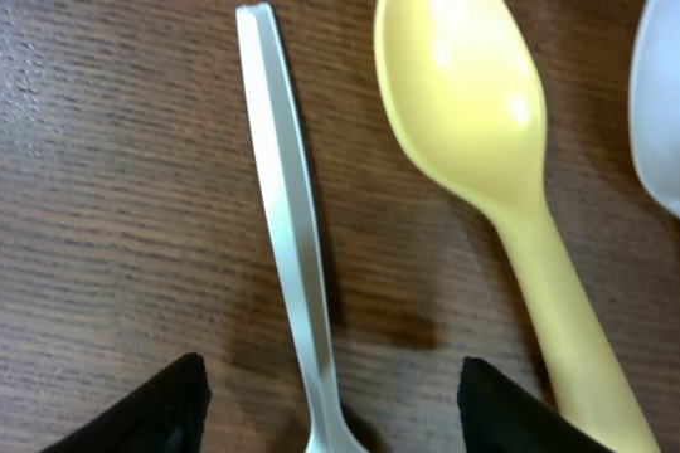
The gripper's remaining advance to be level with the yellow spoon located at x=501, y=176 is 0.015 m.
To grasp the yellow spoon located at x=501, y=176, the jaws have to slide right.
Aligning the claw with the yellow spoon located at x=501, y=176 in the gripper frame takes 0.038 m to the right and 0.043 m up.
